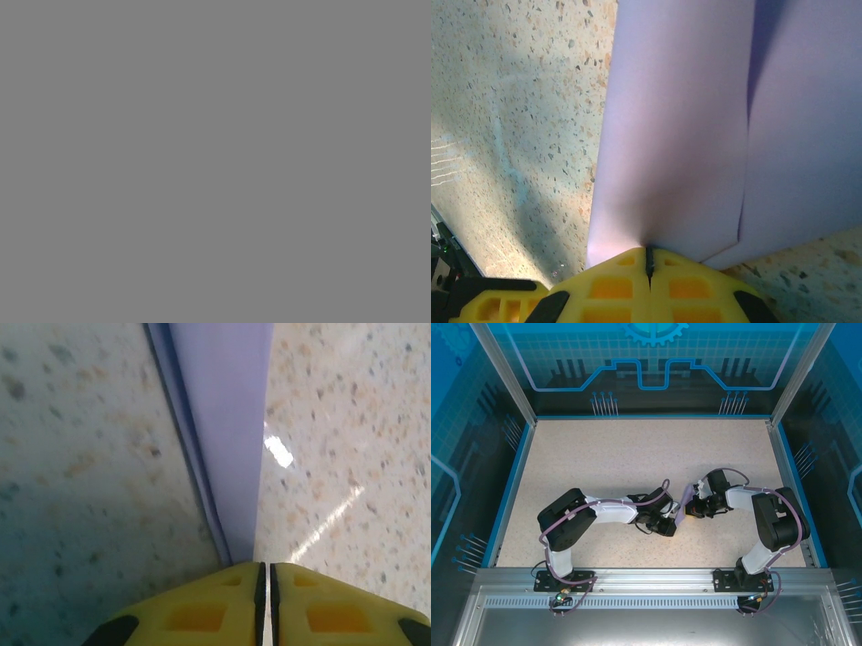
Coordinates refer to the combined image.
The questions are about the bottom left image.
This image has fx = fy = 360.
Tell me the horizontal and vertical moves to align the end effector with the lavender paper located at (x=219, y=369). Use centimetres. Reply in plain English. It needs 1.1 centimeters to the left and 5.3 centimeters up.
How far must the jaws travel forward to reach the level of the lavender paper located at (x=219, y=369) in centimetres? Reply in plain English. About 1.1 centimeters along the axis.
